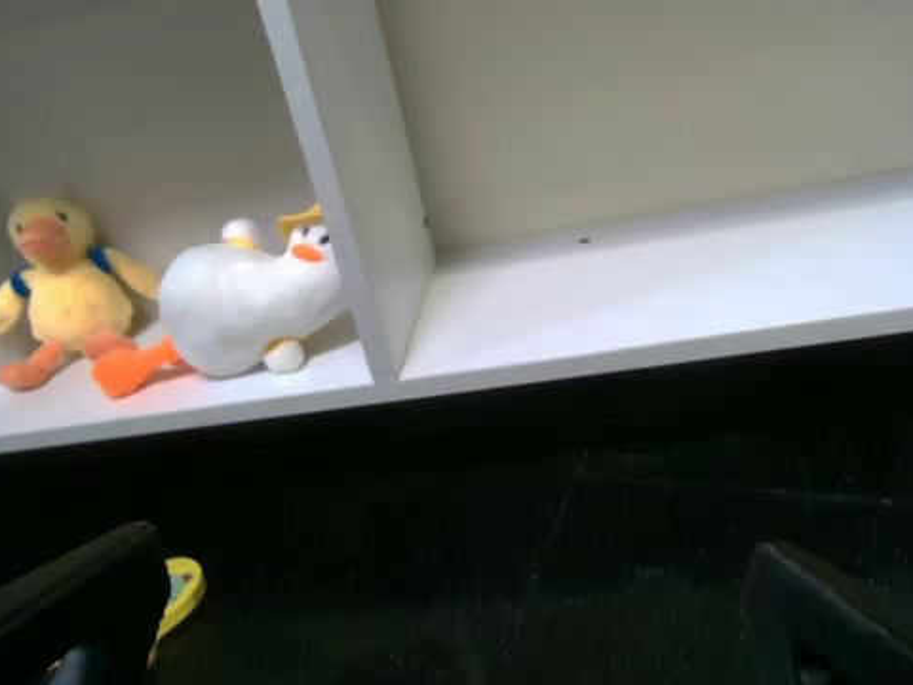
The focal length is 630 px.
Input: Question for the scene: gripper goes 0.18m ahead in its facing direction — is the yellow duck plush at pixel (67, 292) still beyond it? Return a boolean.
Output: True
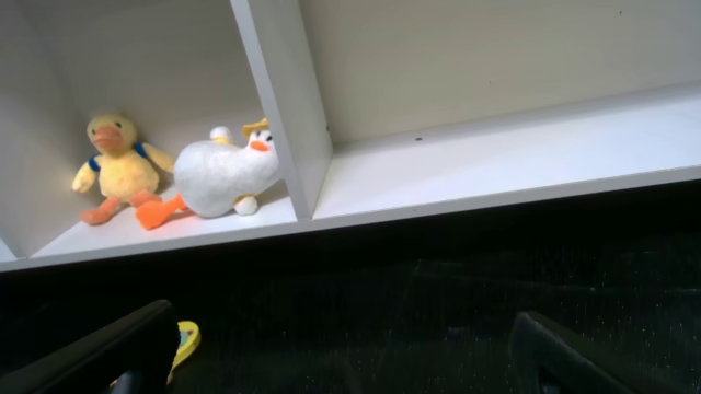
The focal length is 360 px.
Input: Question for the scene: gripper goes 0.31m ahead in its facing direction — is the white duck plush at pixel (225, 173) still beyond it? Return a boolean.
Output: False
